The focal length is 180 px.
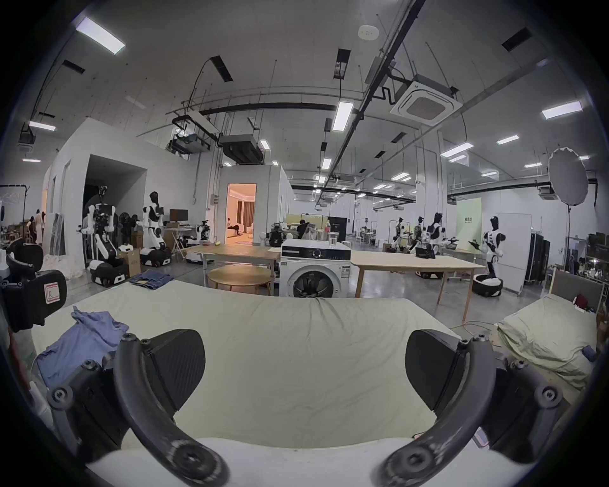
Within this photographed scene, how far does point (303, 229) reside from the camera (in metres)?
6.10

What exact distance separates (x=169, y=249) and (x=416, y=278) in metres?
5.64

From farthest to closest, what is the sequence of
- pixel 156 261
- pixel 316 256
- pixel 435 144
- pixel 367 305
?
1. pixel 435 144
2. pixel 156 261
3. pixel 316 256
4. pixel 367 305

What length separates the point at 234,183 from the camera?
6.17 metres

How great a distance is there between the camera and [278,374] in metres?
0.46

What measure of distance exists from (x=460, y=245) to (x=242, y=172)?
731.7cm

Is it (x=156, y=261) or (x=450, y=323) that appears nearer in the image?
(x=450, y=323)

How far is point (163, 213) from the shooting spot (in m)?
3.06

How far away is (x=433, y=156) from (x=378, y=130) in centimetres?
243.3

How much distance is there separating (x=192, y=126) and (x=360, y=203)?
7125 mm

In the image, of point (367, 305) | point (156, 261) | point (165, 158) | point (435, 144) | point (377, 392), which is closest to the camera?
point (377, 392)

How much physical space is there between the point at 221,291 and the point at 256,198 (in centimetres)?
565.1

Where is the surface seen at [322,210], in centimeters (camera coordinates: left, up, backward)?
(-79.0, 143.4, -772.0)

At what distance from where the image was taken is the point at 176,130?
410.7 cm

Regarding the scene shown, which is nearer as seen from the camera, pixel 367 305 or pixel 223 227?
pixel 367 305

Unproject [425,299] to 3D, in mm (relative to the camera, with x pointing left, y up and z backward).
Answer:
(-1965, -912, -2418)

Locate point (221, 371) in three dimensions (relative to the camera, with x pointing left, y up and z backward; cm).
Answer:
(25.4, -39.3, -42.6)

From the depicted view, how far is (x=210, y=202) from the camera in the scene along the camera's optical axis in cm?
574.1

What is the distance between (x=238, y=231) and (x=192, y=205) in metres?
2.02

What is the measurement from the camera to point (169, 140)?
419.7 centimetres

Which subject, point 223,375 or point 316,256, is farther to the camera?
point 316,256

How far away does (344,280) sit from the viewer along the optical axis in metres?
1.48

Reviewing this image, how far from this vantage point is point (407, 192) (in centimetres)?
704.2
